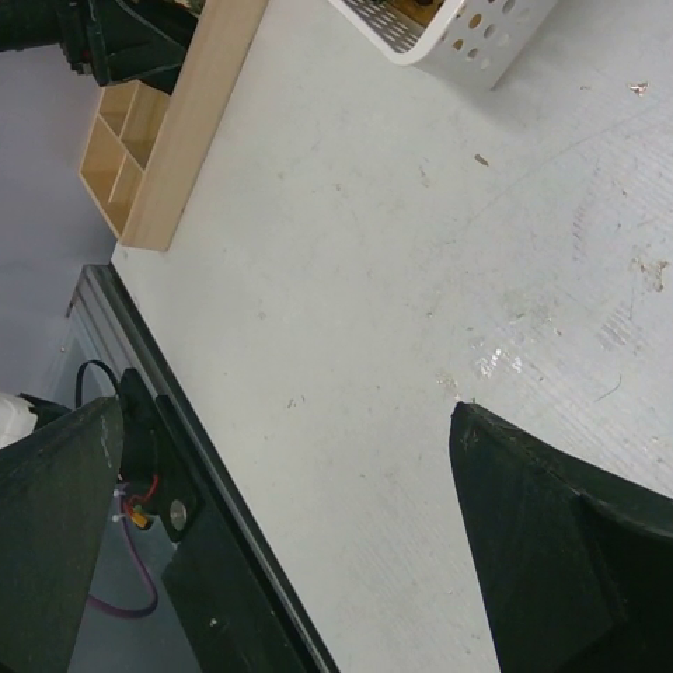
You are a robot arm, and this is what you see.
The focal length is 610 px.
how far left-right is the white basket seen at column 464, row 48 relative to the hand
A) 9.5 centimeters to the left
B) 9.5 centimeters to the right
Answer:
B
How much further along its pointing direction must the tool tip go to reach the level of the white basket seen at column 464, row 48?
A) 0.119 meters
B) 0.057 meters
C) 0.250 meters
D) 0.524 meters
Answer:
C
